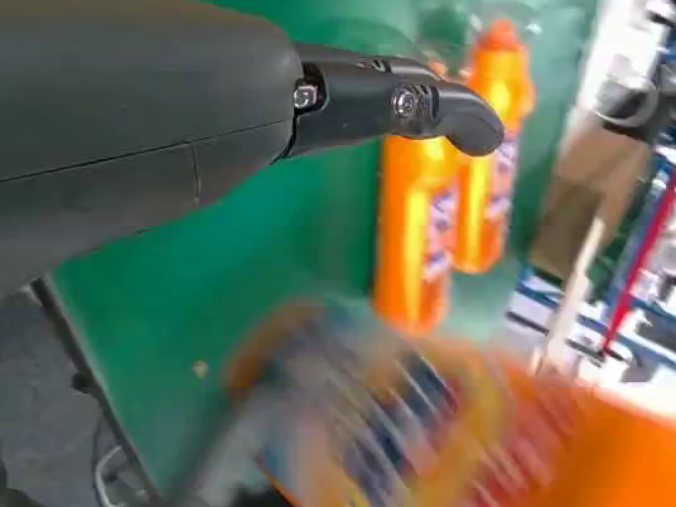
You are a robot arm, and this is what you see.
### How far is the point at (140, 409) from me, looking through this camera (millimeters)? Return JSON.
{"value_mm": 387}

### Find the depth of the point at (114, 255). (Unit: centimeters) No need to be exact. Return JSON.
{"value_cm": 32}

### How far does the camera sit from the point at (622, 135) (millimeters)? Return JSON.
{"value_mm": 1007}

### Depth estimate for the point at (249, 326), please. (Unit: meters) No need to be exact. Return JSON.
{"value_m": 0.45}

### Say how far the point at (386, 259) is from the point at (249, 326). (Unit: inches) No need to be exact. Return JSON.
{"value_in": 6}

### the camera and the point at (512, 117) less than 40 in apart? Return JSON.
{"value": true}

